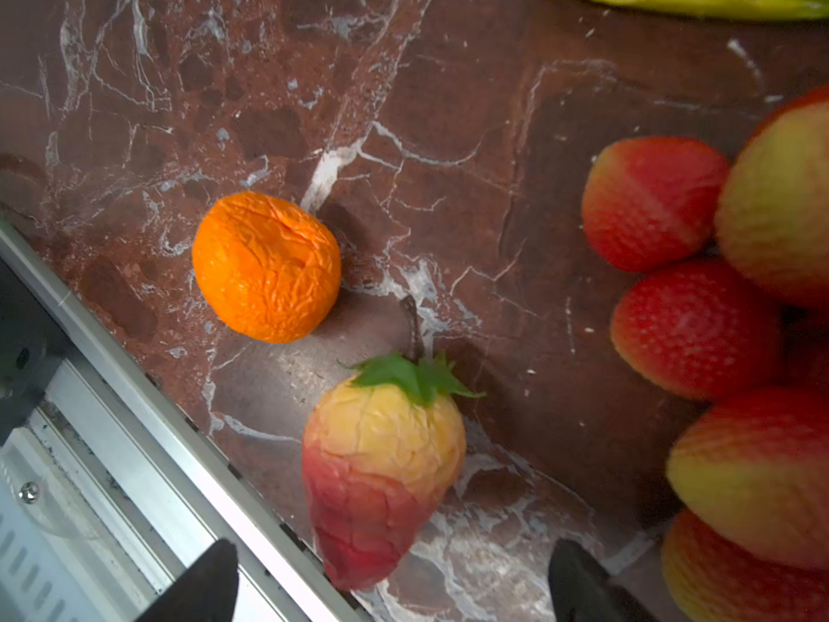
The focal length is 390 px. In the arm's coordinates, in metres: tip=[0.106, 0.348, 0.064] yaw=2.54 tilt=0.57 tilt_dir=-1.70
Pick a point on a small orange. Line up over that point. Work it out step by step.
Small orange: at (264, 267)
Where the gripper would land: (397, 535)
Error right in the picture ~ -0.044 m
Error up in the picture ~ 0.072 m
Picture right, in the arm's axes = (cos(yaw), sin(yaw)) = (cos(2.54), sin(2.54)) = (-0.824, 0.566)
Picture up, in the arm's axes = (-sin(yaw), cos(yaw)) = (-0.566, -0.824)
Move = error right * picture right + error up * picture up = -0.044 * (-0.824, 0.566) + 0.072 * (-0.566, -0.824) = (-0.004, -0.084) m
Goal = tip + move = (0.106, 0.348) + (-0.004, -0.084) = (0.102, 0.264) m
Distance to move = sqrt((-0.004)**2 + (-0.084)**2) = 0.084 m
Lined up to begin with (within 0.02 m)? 0.084 >= 0.02, so no
